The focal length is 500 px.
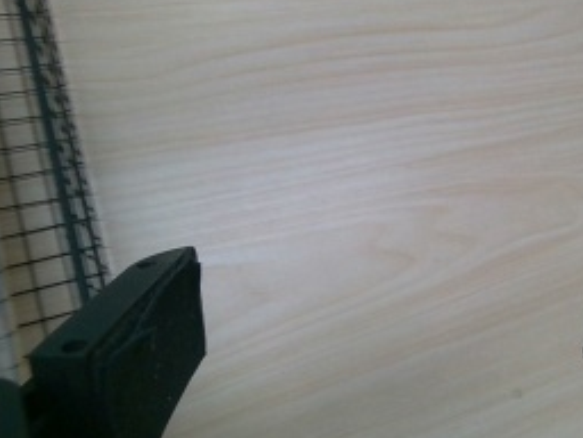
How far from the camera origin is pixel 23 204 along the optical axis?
236 millimetres

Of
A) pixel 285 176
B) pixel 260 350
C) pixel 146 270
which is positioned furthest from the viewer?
pixel 285 176

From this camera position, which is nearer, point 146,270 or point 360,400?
point 146,270

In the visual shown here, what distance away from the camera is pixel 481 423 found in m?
0.246

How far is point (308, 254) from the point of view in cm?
25.1

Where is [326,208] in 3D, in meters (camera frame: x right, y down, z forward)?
(0.019, -0.005, 0.259)

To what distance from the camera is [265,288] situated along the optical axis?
243 millimetres

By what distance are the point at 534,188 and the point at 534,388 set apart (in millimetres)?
118

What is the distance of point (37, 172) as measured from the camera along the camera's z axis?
9.47 inches

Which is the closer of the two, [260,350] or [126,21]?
[260,350]

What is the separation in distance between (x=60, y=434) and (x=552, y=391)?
0.878 feet

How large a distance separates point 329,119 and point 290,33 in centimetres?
5.3

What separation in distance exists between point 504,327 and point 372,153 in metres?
0.121

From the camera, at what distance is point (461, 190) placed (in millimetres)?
277

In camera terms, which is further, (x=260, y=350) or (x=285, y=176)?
(x=285, y=176)

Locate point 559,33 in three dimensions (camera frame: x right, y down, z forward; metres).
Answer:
(0.180, -0.126, 0.319)

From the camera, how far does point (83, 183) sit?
23.9 cm

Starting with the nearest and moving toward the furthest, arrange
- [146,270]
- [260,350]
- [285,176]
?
1. [146,270]
2. [260,350]
3. [285,176]

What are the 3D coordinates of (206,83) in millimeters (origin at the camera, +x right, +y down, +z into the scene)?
(-43, -69, 262)

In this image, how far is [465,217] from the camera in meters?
0.273

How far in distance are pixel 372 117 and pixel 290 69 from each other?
5.2 cm

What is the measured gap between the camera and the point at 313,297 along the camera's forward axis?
0.807ft

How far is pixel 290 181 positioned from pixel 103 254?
0.310ft
